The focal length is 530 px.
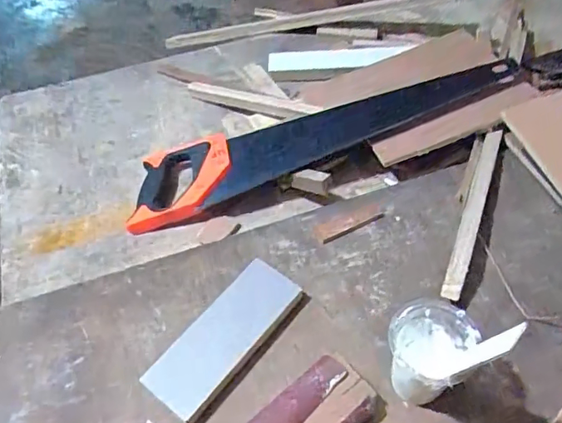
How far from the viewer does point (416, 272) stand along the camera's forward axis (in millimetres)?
563

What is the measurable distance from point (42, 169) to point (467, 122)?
60.4 centimetres

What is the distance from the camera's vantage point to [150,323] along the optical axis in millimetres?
547

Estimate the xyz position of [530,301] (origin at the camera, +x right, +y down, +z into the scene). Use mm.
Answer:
(258, 93, 545)

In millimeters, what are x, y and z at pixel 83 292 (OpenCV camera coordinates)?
(-214, 88, 572)

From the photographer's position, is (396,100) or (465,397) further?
(396,100)

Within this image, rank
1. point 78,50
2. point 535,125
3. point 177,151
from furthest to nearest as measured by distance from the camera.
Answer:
point 78,50, point 177,151, point 535,125

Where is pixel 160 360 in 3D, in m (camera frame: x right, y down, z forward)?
(-0.114, 0.141, 0.503)

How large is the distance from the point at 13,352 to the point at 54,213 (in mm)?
236

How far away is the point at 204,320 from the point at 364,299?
16.7cm

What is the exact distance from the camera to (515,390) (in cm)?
48.6

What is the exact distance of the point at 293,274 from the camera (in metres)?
0.57

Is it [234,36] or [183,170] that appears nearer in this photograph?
[183,170]

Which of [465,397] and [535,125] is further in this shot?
[535,125]

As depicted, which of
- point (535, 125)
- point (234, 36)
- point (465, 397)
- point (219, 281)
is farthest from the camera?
point (234, 36)

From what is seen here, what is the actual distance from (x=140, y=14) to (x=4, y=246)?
1.94 m

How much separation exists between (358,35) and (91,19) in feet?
5.90

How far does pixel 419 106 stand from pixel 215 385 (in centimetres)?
41.8

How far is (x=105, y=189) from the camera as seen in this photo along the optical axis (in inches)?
29.24

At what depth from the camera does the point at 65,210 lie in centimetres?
72.8

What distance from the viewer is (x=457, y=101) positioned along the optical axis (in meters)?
0.67

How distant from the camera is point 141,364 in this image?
0.52 meters

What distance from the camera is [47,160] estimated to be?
0.79m
